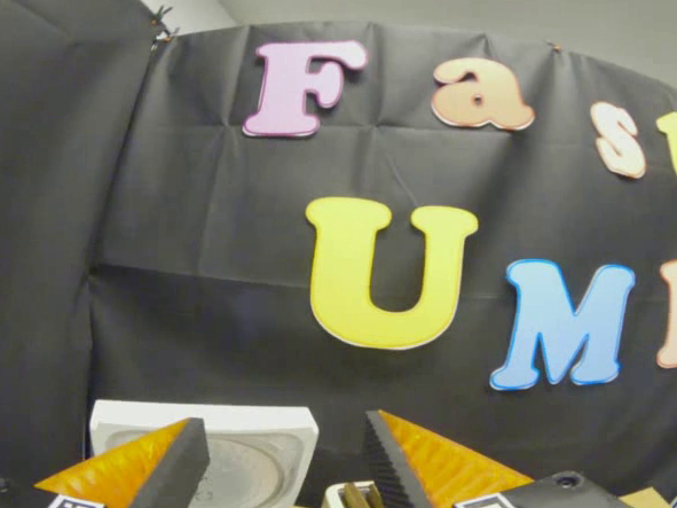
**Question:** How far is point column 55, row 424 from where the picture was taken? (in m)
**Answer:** approximately 0.57 meters

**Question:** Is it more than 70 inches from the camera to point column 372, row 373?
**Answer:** no

